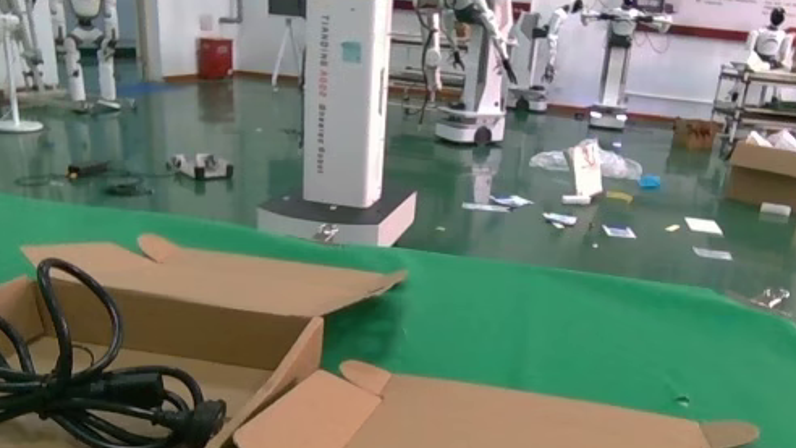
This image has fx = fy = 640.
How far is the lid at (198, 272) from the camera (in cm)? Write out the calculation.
Actual size ~ 30.7 cm
Opposite edges: (23, 247), (371, 297)
Size in pixels = sqrt((371 - 23)**2 + (297 - 247)**2) = 352 px
Distance = focal length * actual size / size in pixels = 640 * 30.7 / 352 = 55.8 cm
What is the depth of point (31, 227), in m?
0.750
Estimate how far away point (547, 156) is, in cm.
515.8
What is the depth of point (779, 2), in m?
6.133
